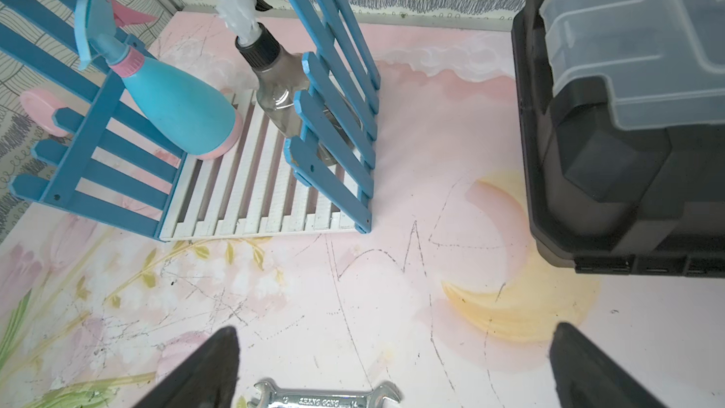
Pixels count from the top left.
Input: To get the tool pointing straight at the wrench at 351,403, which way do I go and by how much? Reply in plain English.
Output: Aiming the tool tip at the wrench without moving forward requires 3.7 cm left and 23.1 cm down.
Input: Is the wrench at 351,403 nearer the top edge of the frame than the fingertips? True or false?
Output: False.
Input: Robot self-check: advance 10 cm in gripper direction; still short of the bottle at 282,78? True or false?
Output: true
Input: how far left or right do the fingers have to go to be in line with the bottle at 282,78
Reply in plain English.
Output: I need to move sideways to line up with the bottle at 282,78, and the move is 10.1 cm left.
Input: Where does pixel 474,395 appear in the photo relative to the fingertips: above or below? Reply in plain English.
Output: Pixel 474,395 appears below the fingertips in the photo.
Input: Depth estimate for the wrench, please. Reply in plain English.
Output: From the look of it, the wrench is 29.7 cm from the camera.
